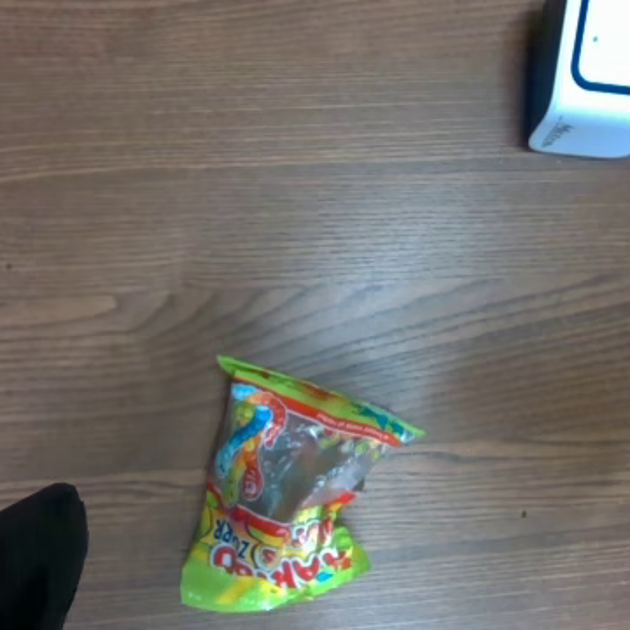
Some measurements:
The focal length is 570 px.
Euclidean distance, fingertips → the white barcode scanner at [609, 53] in m?
Answer: 0.384 meters.
Approach-axis distance from fingertips to the snack packet at [307, 438], please. In m, please.
Answer: 0.226 meters.
L/R offset to the snack packet at [307, 438] from the tips in m?
Answer: Left: 0.046 meters.
